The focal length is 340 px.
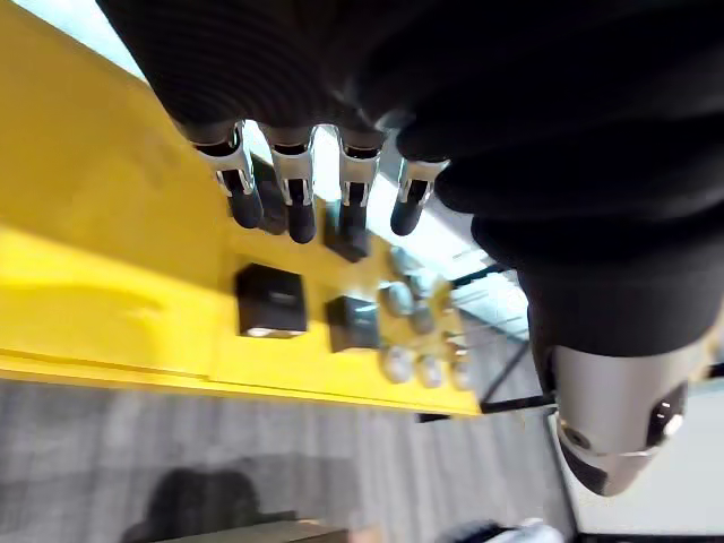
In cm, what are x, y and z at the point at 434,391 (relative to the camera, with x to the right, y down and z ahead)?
(16.1, 26.8, 84.6)

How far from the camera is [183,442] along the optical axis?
60.3 centimetres

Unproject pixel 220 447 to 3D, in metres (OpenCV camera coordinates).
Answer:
(-0.283, 0.310, 0.652)

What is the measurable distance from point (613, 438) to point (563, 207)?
0.08m

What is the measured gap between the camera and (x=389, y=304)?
2.634 feet

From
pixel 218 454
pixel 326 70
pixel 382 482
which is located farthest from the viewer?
pixel 382 482

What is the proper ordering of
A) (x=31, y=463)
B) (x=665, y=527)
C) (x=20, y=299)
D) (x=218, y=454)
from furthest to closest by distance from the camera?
(x=665, y=527) > (x=218, y=454) > (x=31, y=463) > (x=20, y=299)

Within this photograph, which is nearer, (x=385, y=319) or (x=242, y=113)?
(x=242, y=113)

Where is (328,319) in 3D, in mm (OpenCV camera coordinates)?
(-79, 69, 657)

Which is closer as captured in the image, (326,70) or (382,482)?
(326,70)

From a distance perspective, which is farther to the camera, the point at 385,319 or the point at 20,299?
the point at 385,319

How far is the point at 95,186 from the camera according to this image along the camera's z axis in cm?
40.0

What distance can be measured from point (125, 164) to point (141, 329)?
214mm

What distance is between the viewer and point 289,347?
0.56m

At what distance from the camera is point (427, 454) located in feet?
4.08

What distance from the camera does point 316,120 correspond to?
0.281ft

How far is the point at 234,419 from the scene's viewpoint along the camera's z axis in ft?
2.28

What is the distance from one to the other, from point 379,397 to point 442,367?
9.37 inches

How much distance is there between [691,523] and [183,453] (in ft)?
7.67

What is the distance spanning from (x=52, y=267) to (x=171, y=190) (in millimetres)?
180

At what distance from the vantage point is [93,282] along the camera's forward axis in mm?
369

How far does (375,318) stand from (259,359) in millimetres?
247

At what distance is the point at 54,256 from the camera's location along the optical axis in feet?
1.14
